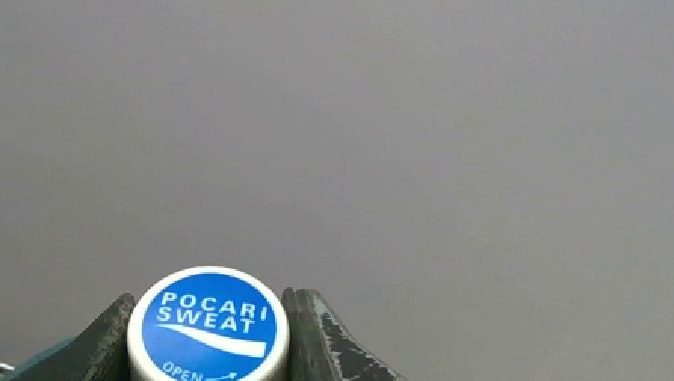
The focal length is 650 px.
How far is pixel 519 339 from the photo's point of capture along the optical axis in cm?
52.3

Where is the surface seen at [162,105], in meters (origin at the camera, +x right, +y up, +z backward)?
(-0.129, 0.063, -0.466)

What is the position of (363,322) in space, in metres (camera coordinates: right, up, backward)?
(0.020, -0.109, -0.542)

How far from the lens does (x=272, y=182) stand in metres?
0.485

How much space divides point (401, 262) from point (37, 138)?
1.003 ft

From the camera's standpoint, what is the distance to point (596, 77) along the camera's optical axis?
41.0 cm

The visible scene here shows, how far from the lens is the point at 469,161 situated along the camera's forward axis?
45.1 centimetres

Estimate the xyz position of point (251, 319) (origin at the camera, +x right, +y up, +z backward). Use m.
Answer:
(-0.015, -0.022, -0.111)

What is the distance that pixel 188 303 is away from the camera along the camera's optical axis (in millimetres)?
111

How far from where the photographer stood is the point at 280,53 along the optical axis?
17.05 inches

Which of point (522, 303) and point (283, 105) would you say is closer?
point (283, 105)

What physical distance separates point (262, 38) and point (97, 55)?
0.126 metres

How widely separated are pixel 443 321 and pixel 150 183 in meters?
0.257

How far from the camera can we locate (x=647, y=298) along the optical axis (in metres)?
0.485

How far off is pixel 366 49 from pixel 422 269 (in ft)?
0.583

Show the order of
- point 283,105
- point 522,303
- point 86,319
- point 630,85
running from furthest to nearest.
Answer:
point 86,319
point 522,303
point 283,105
point 630,85

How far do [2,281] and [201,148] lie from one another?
282mm

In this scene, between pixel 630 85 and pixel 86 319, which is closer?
pixel 630 85

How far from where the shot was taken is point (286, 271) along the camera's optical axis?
527 millimetres

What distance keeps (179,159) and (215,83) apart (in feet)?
0.240

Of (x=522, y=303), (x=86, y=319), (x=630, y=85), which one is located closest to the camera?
(x=630, y=85)

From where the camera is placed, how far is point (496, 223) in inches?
18.62

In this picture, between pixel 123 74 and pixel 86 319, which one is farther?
pixel 86 319
